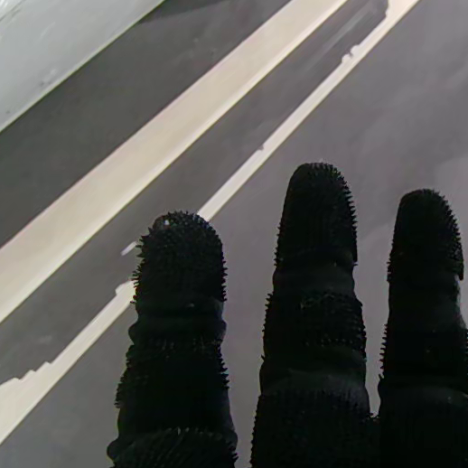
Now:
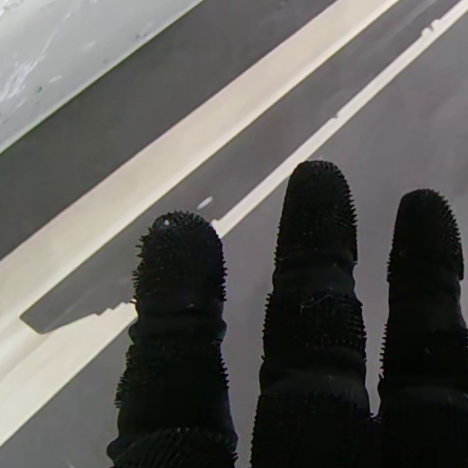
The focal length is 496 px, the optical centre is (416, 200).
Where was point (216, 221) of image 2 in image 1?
hidden
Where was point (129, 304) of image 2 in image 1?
[54, 363]
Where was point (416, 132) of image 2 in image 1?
[345, 156]
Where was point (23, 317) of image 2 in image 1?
out of view
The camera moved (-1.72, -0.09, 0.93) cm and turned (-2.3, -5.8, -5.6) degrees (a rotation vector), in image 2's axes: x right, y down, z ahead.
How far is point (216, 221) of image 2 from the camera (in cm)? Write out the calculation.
Same point in image 1: hidden, so can't triangulate
Estimated depth ≈ 44.8 cm
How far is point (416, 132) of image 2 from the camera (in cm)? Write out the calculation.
Same point in image 1: (345, 156)
Lens distortion: small
With the camera's turn undone = (345, 156) rotated by (2.3, 5.8, 5.6) degrees = (401, 132)
Shift in x = 401 - 416 = -15 px
Pixels from centre = 401 - 416 = -15 px
Depth = (focal length · move right - pixels from centre · move ahead) / shift = (496 · (-1.72) - (-15) · 0.93) / (-15) = (-853.12 - (-13.95)) / (-15) = -839.17 / (-15) = 55.9 cm
